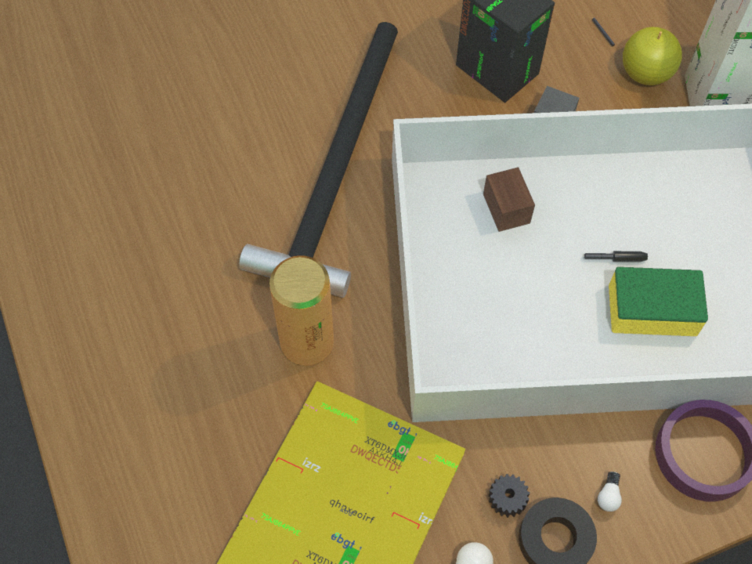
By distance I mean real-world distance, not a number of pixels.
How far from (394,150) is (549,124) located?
0.163 metres

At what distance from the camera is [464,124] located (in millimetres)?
1095

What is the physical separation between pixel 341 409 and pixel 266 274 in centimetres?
16.3

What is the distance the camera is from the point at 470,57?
1.182 metres

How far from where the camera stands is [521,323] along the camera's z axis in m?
1.062

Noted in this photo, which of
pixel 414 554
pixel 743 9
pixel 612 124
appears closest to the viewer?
pixel 414 554

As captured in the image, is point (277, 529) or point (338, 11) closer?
point (277, 529)

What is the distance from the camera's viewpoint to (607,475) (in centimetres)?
98.5

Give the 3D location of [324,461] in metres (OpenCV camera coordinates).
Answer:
(-0.048, 0.167, 0.987)

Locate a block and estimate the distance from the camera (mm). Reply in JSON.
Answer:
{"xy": [508, 199], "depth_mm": 1086}

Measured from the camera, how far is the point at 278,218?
112.1cm

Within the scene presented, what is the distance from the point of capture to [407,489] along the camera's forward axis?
97.5 centimetres

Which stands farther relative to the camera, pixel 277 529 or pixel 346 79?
pixel 346 79

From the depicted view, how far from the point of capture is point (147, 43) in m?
1.228

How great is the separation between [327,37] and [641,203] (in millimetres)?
406

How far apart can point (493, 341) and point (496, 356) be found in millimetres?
16

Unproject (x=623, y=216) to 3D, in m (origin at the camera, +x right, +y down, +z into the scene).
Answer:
(0.260, -0.069, 1.121)

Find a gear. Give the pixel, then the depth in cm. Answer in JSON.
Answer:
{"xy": [511, 489], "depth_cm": 97.1}

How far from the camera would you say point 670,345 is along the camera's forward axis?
1052mm
